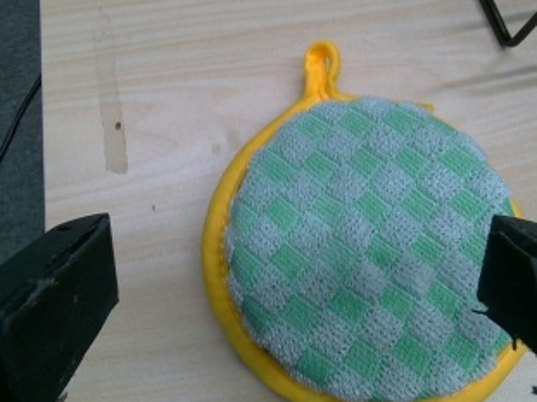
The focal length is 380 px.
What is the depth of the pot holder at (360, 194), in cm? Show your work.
Physical size ≈ 12.1 cm
Edges: (230, 166), (515, 363)
Apparent size = √((515 − 230)² + (363 − 166)²) = 346 px
Distance from the camera = focal length × physical size / apparent size = 380 × 12.1 / 346 = 13.3 cm
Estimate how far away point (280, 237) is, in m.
0.124
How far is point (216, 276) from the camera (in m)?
0.136
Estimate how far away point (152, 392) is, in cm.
14.0
